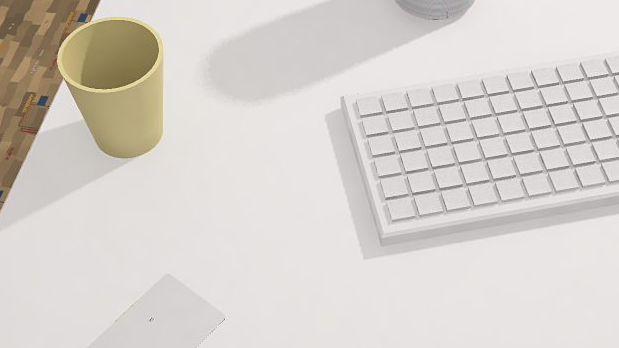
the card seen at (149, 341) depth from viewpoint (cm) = 71.2
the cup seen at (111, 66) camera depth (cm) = 80.6
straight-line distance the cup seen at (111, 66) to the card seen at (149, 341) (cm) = 21.1
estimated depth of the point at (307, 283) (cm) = 73.6
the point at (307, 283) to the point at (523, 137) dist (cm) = 18.7
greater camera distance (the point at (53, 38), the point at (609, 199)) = point at (53, 38)
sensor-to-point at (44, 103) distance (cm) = 170.8
